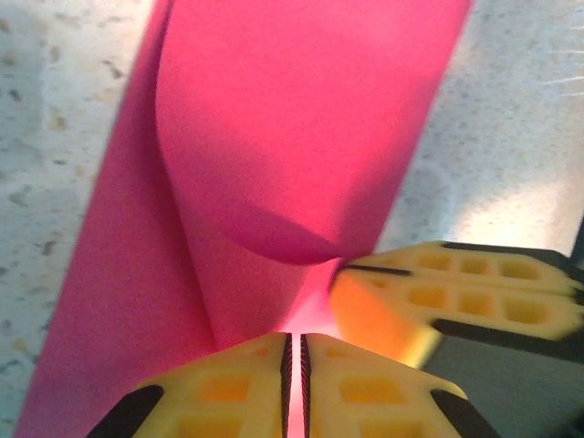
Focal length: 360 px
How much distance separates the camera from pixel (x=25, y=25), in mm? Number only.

51

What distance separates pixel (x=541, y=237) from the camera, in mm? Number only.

339

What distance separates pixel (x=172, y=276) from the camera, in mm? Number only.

70

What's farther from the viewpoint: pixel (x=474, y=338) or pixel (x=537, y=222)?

pixel (x=537, y=222)

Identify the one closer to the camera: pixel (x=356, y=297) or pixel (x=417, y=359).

pixel (x=417, y=359)

